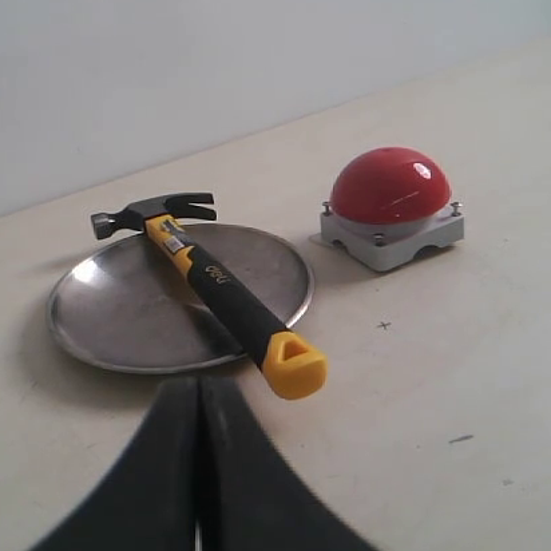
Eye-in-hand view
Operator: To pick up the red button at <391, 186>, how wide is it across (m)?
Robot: 0.086 m
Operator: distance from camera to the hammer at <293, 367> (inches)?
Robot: 14.1 in
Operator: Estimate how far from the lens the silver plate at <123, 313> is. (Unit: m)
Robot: 0.507 m
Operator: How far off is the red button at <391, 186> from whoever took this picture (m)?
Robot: 0.506 m
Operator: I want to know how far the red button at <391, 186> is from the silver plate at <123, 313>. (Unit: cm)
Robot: 22.8 cm
